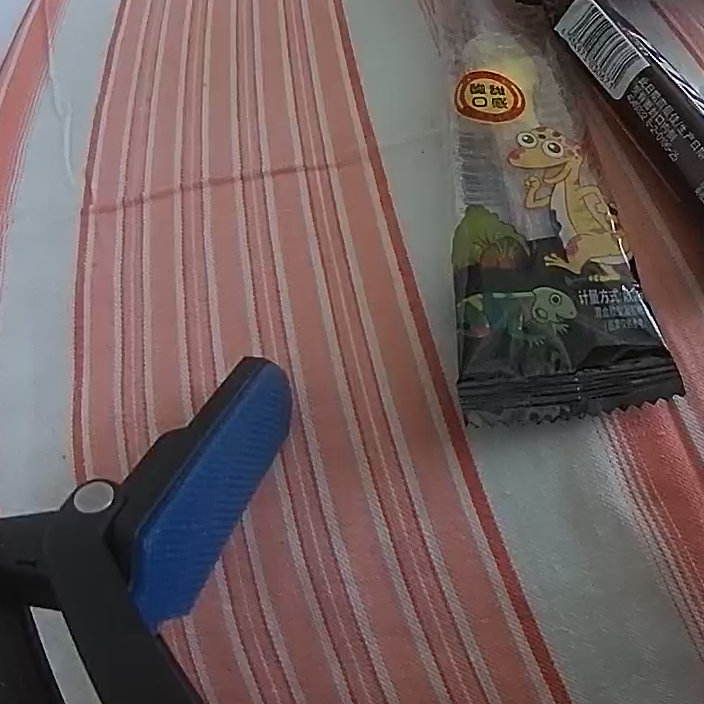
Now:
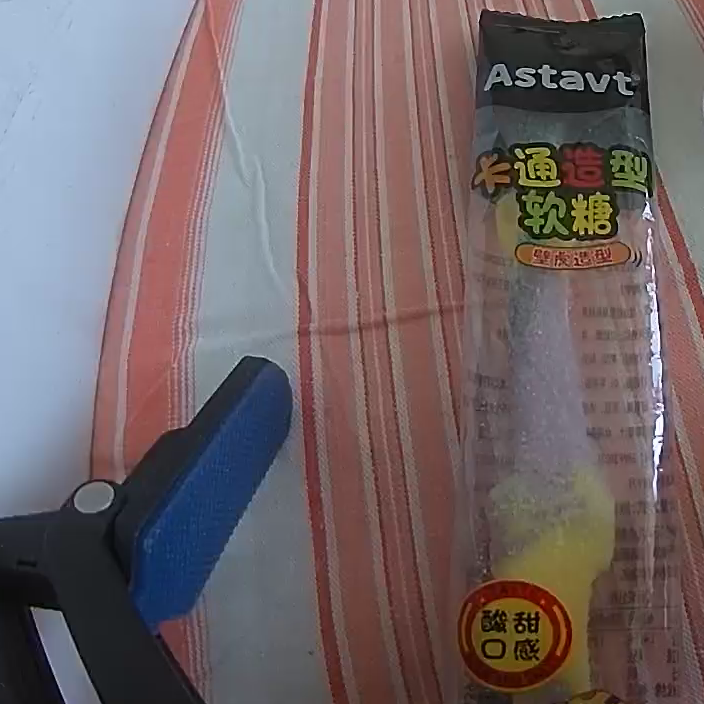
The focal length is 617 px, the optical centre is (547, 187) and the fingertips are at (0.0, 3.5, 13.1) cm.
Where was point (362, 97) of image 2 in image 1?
[149, 50]
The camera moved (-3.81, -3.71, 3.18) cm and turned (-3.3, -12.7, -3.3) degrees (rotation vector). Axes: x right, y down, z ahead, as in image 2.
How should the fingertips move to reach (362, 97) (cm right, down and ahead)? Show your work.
Same point in image 1: (149, 50)
Lens distortion: too large to triangulate
Estimated depth ≈ 15.4 cm
Right of the camera ≈ -4.8 cm
Down from the camera ≈ -2.3 cm
From the fingertips = (right, down, depth) − fingertips = (-4.8, -2.3, 15.4) − (0.0, 3.5, 13.1) = (-4.8, -5.8, 2.3) cm
Between the fingers? no
